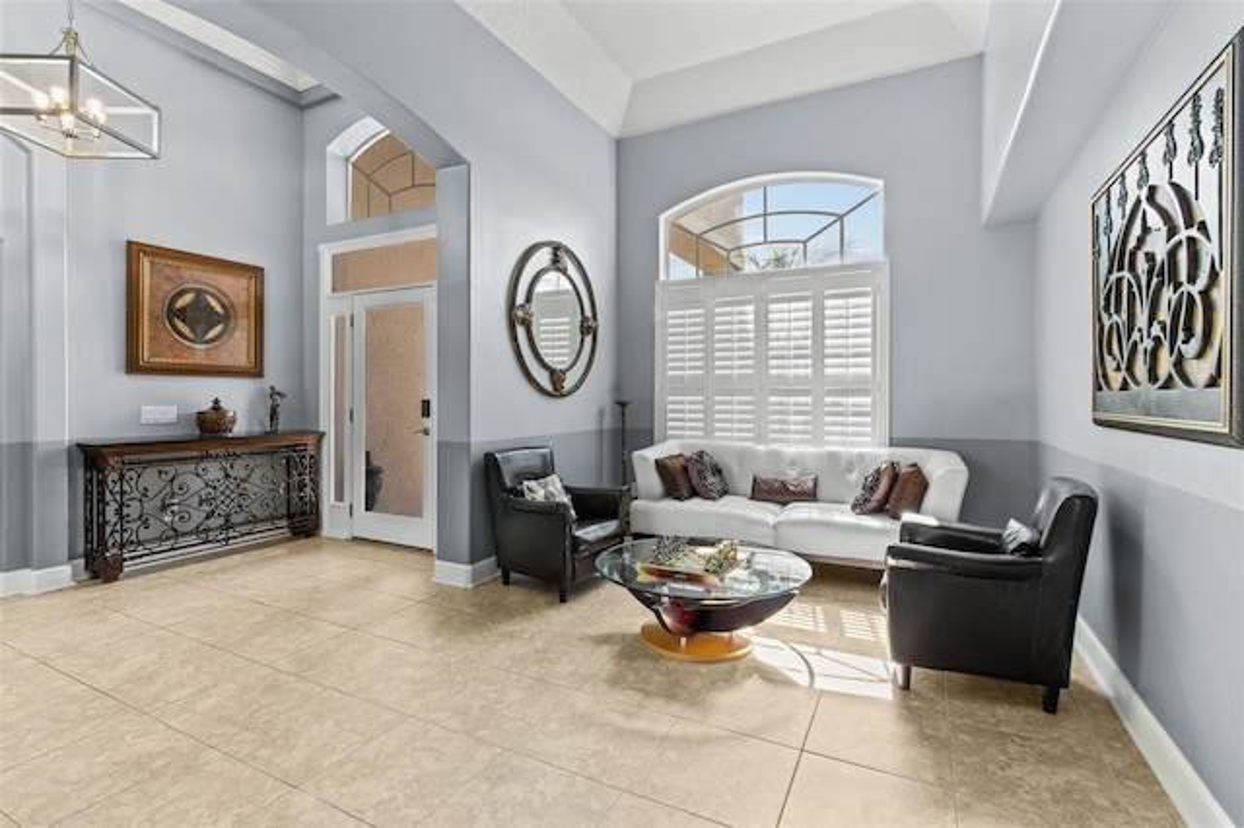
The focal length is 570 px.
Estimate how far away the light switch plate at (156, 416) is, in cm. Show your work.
Edges: (139, 415), (177, 415)
Real span ≈ 31.1 cm
Apparent span = 177 - 139 = 38 px
Depth = focal length · real span / apparent span = 570 · 31.1 / 38 = 466.5 cm
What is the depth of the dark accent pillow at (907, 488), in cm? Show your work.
Edges: (917, 463), (896, 519)
Real span ≈ 41.4 cm
Apparent span = √((917 - 896)² + (519 - 463)²) = 60 px
Depth = focal length · real span / apparent span = 570 · 41.4 / 60 = 393.3 cm
